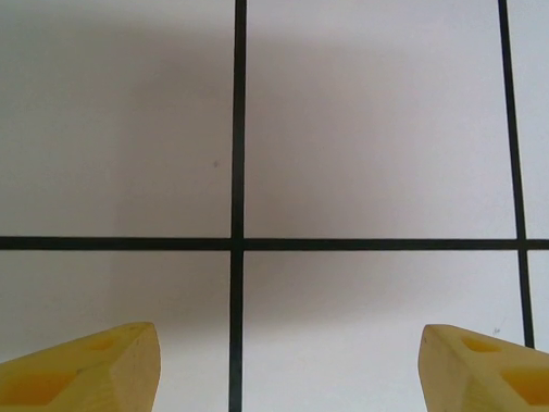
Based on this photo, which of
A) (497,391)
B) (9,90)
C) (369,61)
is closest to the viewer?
(497,391)

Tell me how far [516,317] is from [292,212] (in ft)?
0.281

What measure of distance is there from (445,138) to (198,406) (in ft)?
0.384

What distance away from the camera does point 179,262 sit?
12.9 centimetres

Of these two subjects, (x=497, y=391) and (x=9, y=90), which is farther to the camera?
(x=9, y=90)

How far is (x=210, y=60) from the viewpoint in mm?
136

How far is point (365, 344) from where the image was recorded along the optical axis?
13.6 centimetres

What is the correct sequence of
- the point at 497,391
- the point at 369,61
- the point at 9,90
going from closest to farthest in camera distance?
the point at 497,391, the point at 9,90, the point at 369,61

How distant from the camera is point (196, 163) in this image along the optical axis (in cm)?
13.2

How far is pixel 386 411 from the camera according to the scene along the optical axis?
5.31 inches

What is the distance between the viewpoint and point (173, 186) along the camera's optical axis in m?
0.130

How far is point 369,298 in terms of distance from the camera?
5.41 inches

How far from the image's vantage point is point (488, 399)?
6.6 cm

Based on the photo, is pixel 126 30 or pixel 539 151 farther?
pixel 539 151

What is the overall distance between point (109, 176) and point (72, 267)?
28mm

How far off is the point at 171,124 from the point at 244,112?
23 mm

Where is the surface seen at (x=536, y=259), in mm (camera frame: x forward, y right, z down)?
(149, 92, 19)

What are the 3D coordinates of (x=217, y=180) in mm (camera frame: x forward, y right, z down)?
(133, -17, -8)

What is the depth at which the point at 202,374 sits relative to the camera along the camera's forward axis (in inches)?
4.99

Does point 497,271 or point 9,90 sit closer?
point 9,90

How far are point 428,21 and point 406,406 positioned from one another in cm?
13.2

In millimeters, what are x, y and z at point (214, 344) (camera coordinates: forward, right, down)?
(128, -18, 40)
